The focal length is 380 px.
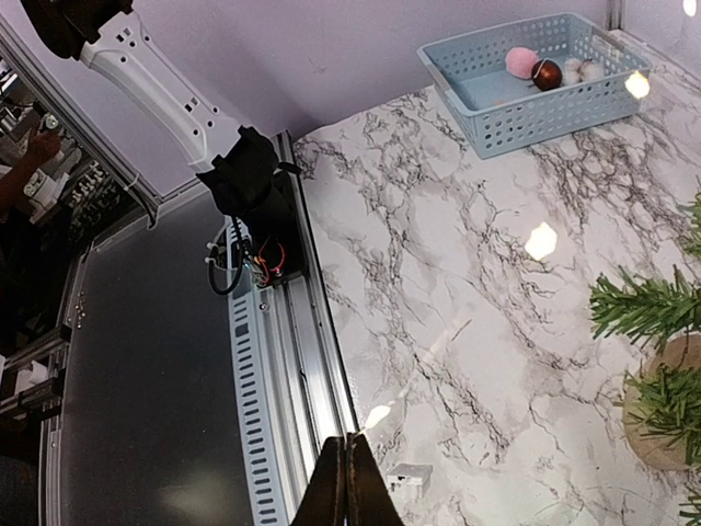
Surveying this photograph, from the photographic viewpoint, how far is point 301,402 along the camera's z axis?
1.194ft

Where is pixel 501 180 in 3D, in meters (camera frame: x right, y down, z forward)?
(0.195, -0.097, 0.426)

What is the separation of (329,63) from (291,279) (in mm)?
371

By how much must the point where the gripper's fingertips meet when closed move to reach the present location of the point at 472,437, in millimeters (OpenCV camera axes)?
(113, 102, 195)

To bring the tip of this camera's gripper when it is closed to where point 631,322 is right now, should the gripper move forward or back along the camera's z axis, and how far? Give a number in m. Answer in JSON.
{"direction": "forward", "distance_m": 0.053}

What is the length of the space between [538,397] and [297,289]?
289 millimetres

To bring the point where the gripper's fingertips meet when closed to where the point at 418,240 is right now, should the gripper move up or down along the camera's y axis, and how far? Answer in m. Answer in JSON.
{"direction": "up", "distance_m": 0.074}

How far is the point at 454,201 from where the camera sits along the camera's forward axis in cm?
43.5

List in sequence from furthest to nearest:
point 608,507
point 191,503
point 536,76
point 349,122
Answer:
point 349,122 > point 536,76 > point 191,503 > point 608,507

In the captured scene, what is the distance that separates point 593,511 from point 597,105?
459mm

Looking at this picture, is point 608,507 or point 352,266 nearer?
point 608,507

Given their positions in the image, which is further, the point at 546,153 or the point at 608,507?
the point at 546,153

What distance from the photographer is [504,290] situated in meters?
0.352

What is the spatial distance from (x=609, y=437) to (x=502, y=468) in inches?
3.90

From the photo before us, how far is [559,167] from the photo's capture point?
405mm

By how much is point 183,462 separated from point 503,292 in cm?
39.8

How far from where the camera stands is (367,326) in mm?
386

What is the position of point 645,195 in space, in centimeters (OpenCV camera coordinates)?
(35.7, -7.6, 33.8)

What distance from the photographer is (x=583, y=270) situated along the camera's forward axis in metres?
0.329

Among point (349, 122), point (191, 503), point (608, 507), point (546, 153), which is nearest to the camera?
point (608, 507)

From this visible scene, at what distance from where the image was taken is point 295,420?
0.356 m

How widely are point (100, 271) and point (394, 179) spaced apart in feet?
1.902

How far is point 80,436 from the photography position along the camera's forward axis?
1.436ft

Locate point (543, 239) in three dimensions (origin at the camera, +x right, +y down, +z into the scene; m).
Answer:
(0.217, -0.022, 0.365)

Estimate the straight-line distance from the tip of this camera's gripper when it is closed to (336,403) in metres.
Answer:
0.272

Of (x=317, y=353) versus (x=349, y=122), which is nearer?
(x=317, y=353)

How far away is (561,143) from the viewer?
0.422 m
